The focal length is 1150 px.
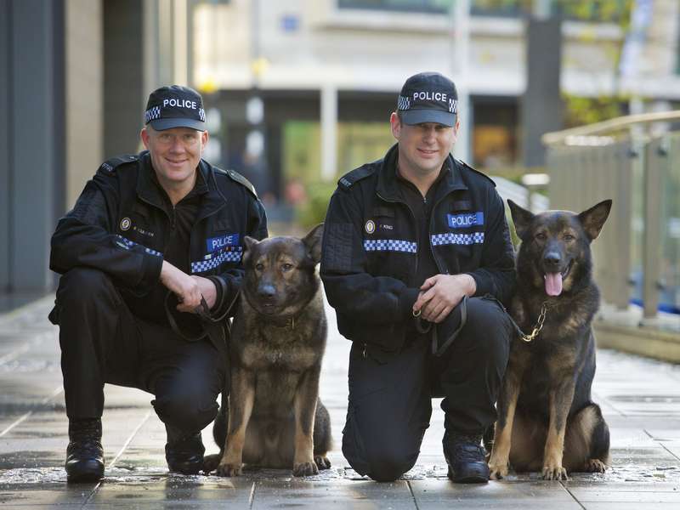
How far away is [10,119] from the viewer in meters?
12.8

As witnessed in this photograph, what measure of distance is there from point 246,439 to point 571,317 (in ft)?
5.09

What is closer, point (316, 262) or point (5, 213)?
point (316, 262)

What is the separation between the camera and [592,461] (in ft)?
16.5

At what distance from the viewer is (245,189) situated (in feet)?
17.7

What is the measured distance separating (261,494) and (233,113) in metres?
37.1

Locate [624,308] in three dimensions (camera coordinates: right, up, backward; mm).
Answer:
(2601, -486, -10484)

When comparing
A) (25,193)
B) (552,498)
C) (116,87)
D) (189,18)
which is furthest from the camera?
(189,18)

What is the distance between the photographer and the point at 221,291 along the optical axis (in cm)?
511

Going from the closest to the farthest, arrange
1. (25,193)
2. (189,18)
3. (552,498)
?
(552,498) < (25,193) < (189,18)

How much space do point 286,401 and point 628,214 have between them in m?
5.90

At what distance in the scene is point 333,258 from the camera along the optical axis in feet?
16.4

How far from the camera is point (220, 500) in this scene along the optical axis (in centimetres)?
448

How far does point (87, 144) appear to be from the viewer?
14.4m

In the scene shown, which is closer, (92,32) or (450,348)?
(450,348)

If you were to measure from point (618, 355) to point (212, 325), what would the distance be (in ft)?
16.7

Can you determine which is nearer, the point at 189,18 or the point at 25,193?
the point at 25,193

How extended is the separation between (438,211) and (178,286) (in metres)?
1.19

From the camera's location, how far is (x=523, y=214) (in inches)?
203

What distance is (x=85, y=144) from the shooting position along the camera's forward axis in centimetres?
1423

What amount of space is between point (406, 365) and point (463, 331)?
1.21ft

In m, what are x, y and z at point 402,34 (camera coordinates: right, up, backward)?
(2.27, 8.01, -41.59)

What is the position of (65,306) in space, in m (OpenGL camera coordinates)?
(-1.16, -0.22, -4.84)
